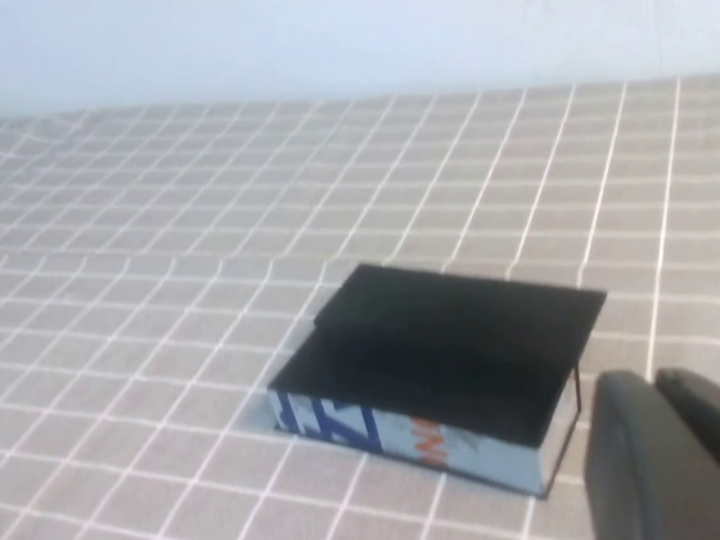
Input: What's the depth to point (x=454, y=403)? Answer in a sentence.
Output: Point (x=454, y=403) appears at a camera distance of 41.9cm.
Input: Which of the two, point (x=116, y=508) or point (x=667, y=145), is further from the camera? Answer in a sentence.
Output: Measured from the camera, the farther of point (x=116, y=508) and point (x=667, y=145) is point (x=667, y=145).
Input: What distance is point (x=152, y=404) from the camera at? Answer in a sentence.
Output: From the lens, point (x=152, y=404) is about 53.1cm away.
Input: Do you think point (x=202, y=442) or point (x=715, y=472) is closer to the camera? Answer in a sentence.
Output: In this photo, of point (x=202, y=442) and point (x=715, y=472), the one closer to the camera is point (x=715, y=472).
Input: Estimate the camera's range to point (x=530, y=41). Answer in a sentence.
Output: As far as I can tell, point (x=530, y=41) is 81.0cm from the camera.
